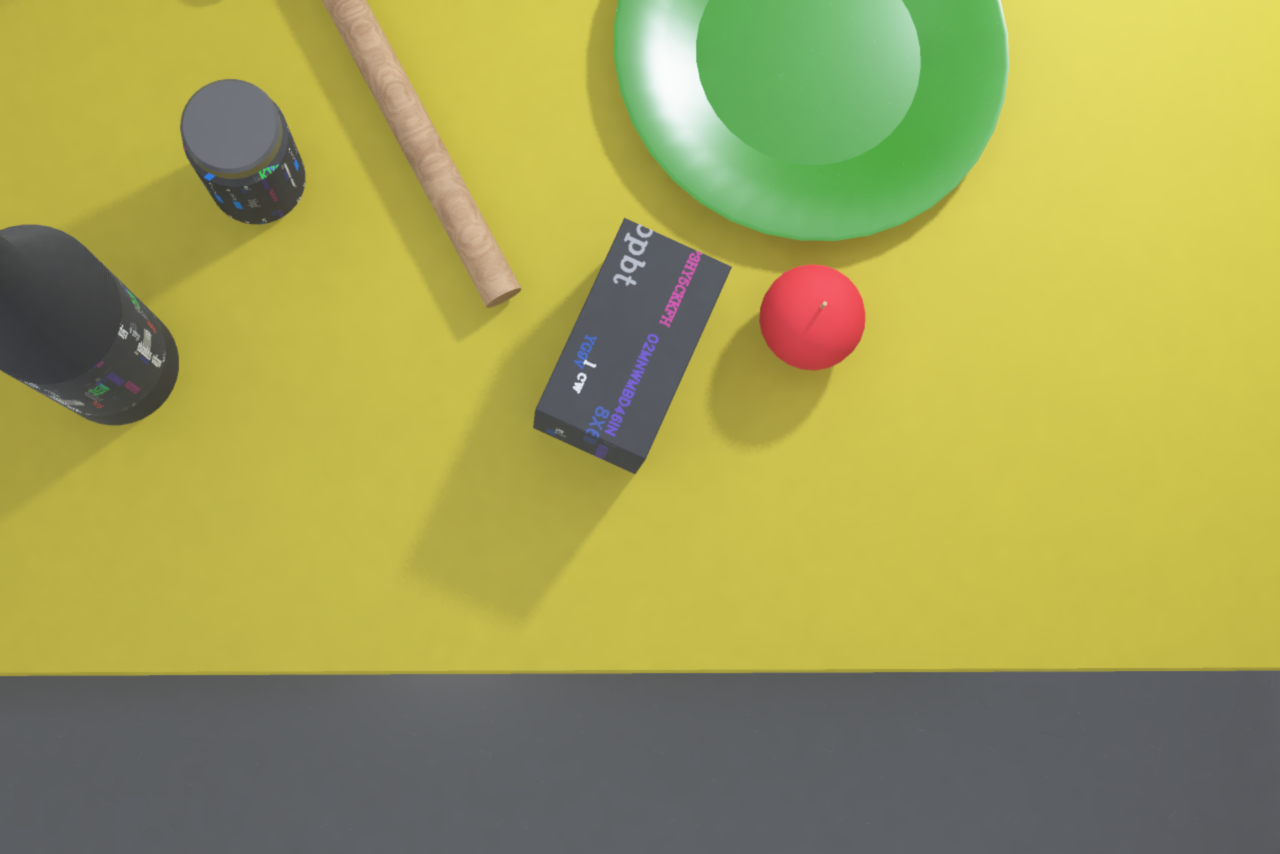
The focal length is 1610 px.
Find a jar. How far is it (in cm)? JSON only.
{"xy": [243, 151], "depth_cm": 90.7}
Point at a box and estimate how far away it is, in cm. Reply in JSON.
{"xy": [630, 346], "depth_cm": 94.1}
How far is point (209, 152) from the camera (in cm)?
90.5
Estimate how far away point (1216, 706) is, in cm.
175.5
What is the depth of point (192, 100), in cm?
90.8
